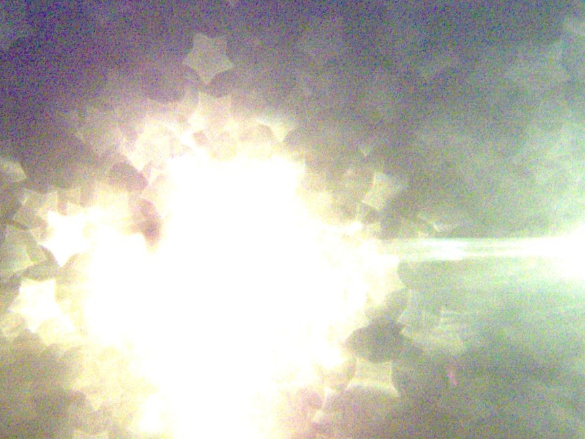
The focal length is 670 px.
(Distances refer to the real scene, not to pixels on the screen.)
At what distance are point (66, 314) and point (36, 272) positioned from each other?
2341mm

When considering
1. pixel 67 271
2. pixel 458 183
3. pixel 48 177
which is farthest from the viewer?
pixel 458 183

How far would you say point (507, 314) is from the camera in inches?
473

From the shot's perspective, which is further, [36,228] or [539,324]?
[36,228]

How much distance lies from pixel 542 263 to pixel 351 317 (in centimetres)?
2041

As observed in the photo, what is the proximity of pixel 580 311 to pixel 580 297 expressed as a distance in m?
2.64

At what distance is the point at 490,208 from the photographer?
107 feet

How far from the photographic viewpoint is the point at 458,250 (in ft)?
80.5

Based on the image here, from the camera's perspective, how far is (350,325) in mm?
10175

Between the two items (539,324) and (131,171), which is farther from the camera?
(131,171)

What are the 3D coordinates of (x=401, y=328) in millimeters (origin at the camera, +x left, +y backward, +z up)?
(-1544, -10107, -1518)

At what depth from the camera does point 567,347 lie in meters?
8.96

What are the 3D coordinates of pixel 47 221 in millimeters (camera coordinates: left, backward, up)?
(6300, -16608, -52)

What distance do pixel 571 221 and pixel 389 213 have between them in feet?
70.9

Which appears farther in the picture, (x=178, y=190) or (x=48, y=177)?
(x=178, y=190)

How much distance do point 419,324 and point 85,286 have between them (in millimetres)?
7330

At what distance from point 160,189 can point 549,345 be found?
45.5 ft

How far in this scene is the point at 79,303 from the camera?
12.9 m

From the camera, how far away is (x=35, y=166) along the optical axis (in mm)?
16717

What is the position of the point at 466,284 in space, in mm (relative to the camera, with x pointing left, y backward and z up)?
(-4326, -17983, -1590)

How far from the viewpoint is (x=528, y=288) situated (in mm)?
16758

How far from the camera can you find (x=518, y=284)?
18586mm

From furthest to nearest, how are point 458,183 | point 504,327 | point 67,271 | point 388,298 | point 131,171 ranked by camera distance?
point 458,183 > point 131,171 > point 388,298 > point 67,271 > point 504,327
